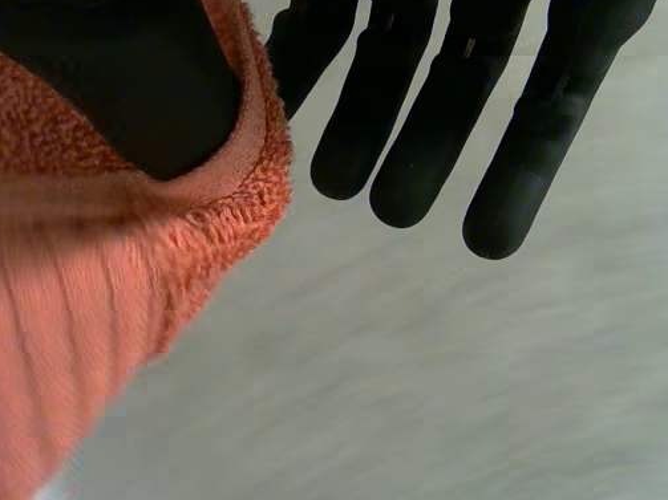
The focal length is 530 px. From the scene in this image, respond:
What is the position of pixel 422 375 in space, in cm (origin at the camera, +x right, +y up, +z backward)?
(9.2, -13.1, -54.5)

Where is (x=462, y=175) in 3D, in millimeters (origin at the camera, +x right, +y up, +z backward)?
(131, 76, -533)

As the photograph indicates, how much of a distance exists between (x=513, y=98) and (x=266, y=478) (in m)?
0.46

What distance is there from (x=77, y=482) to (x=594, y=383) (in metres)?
0.55

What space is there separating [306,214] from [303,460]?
0.25 meters

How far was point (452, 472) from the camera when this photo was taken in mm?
555

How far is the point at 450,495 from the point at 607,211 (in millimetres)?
344

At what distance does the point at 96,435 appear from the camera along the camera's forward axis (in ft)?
1.70

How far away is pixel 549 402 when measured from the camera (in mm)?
559

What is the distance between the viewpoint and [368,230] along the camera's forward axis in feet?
1.73

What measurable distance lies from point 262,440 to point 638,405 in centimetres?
40.7

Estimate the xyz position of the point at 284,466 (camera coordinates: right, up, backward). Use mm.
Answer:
(-50, -222, -539)

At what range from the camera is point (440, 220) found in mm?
534

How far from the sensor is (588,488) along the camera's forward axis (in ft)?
1.87

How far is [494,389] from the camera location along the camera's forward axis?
55.3cm

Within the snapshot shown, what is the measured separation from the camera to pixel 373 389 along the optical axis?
21.30 inches

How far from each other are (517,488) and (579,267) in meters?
0.25

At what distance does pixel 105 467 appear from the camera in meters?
0.52
